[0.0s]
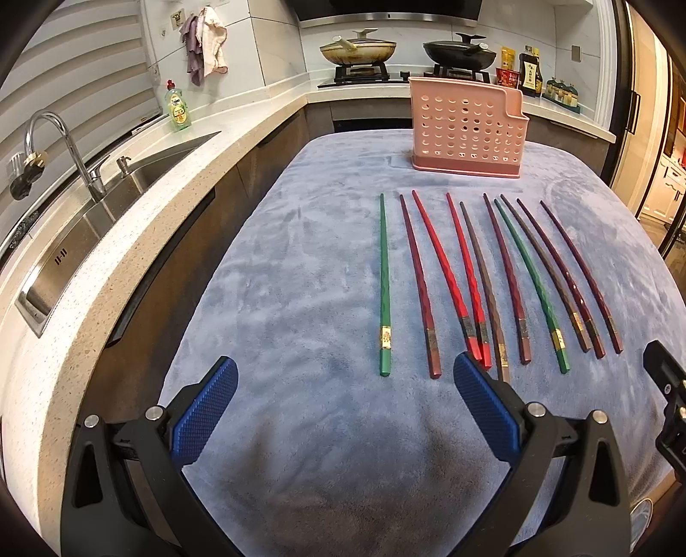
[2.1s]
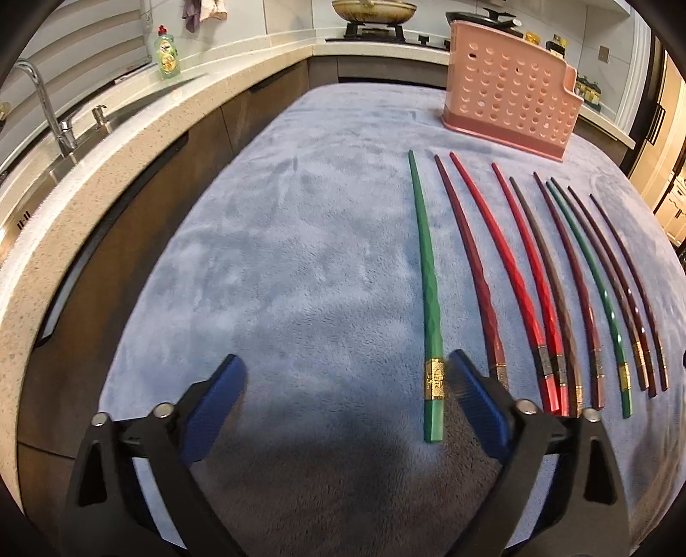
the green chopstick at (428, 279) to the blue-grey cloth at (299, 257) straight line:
7.8 cm
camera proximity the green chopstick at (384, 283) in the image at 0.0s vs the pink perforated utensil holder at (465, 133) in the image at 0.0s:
The green chopstick
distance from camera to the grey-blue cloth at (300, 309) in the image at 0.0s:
23.3 cm
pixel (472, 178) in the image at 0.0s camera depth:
34.7 cm
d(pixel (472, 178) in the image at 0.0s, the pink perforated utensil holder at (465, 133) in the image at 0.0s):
7.1 cm
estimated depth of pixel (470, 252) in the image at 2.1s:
15.5 cm
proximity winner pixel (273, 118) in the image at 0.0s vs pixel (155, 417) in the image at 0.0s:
Pixel (155, 417) in the image at 0.0s
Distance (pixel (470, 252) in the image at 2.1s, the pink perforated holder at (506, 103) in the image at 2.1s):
22.6 cm
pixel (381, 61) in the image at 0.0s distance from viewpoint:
81.8 cm
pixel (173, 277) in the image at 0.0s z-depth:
32.4 cm
